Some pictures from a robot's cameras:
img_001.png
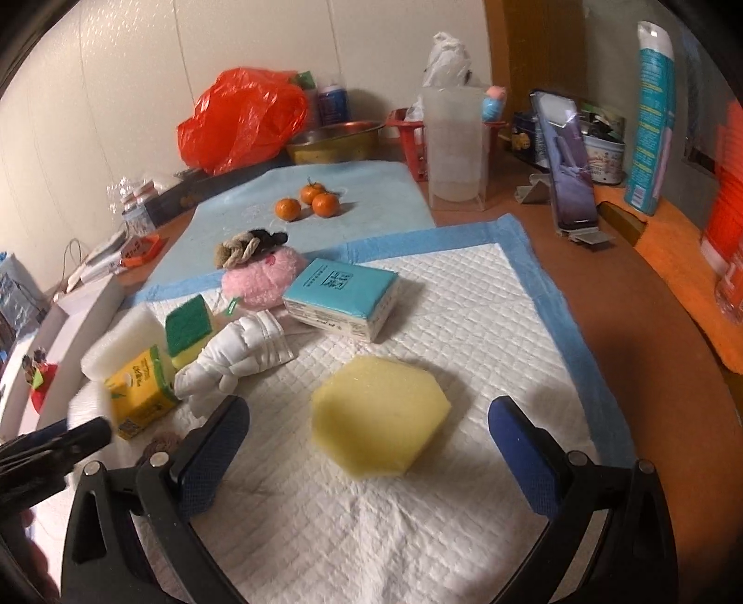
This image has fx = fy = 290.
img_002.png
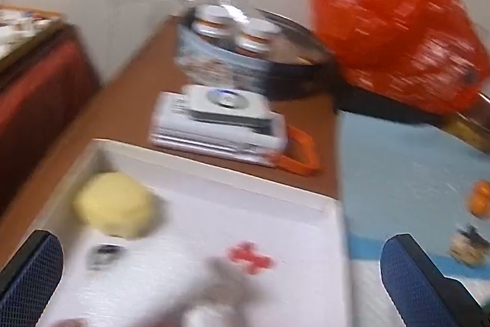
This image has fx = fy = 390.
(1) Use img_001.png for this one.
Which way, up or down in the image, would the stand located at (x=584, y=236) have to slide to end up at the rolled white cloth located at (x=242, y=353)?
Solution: Down
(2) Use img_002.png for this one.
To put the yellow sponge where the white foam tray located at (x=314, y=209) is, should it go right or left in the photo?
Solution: Right
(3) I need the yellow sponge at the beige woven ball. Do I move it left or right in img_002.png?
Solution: Right
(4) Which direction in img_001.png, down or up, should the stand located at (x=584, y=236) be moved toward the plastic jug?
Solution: Up
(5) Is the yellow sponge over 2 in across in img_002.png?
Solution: Yes
